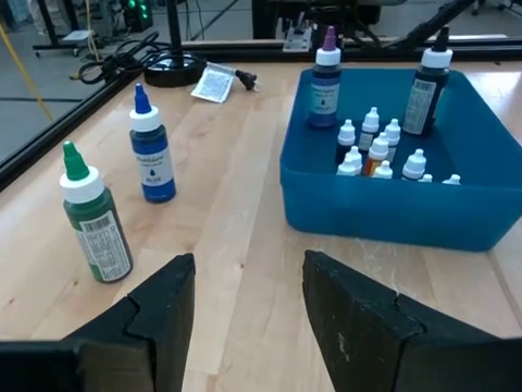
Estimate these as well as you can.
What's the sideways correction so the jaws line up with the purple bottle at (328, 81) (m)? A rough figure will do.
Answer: It's 0.13 meters right.
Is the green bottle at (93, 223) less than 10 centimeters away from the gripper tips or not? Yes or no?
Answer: No.
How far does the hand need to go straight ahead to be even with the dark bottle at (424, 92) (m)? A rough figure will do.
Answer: The dark bottle at (424, 92) is 0.34 meters ahead.
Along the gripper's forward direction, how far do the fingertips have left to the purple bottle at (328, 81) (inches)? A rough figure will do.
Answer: 14 inches ahead.
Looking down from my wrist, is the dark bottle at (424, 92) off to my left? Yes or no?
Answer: No.
